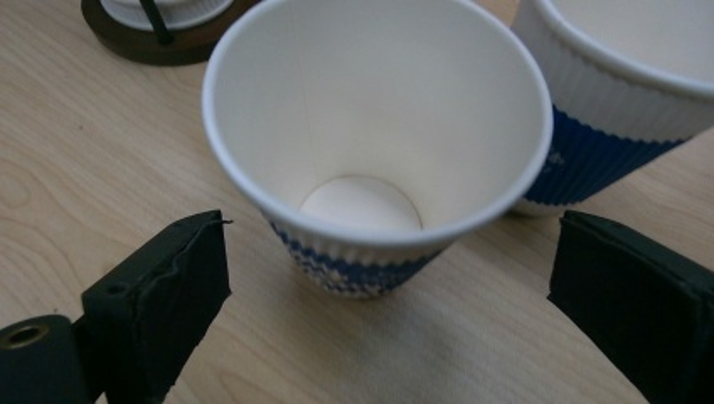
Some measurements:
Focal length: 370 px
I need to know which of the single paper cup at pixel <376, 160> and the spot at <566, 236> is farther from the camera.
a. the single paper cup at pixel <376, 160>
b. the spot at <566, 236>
a
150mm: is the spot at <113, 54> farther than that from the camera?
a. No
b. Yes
b
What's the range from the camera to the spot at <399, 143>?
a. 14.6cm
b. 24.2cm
a
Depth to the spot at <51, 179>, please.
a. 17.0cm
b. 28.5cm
a
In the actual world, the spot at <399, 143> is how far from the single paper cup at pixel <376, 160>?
1.7cm
